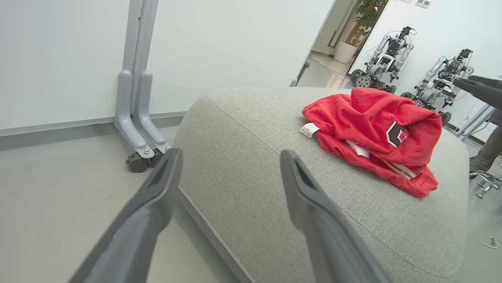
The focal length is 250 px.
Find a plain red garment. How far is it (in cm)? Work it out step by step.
Location: (371, 117)
Edge pixels: (361, 167), (396, 95)
Size in the image = sqrt((396 - 361)**2 + (167 - 95)**2) = 80 px
Real size ~ 12.8 cm
Depth = focal length * real size / size in the image = 250 * 12.8 / 80 = 40.0 cm
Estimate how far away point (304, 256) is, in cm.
35.0
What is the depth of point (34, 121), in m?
0.617
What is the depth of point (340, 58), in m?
4.730
